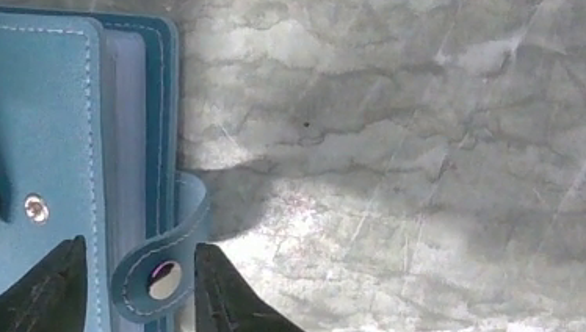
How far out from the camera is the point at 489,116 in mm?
160

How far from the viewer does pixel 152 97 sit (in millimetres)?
175

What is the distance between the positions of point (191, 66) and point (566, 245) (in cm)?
9.7

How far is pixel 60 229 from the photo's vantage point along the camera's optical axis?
0.175 m

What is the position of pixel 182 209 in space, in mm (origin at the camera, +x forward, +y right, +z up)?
(186, -31, -12)

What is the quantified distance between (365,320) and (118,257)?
0.219ft

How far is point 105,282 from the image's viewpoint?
17.3cm

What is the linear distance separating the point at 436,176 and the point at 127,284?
8.1 centimetres

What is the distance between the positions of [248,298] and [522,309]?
0.088m

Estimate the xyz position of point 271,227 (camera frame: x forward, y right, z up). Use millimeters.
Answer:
(184, -6, -17)

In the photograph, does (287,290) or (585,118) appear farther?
(287,290)

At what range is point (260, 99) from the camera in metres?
0.174

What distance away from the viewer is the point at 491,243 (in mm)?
168

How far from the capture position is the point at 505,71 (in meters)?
0.157

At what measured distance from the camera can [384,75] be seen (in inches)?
6.46

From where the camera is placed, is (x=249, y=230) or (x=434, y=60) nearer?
(x=434, y=60)

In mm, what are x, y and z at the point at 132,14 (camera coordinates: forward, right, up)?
(174, -42, 40)

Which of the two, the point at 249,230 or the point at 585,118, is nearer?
the point at 585,118

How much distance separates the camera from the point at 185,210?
0.609 feet

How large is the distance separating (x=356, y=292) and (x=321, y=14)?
7.1 cm

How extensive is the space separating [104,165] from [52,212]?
24 mm
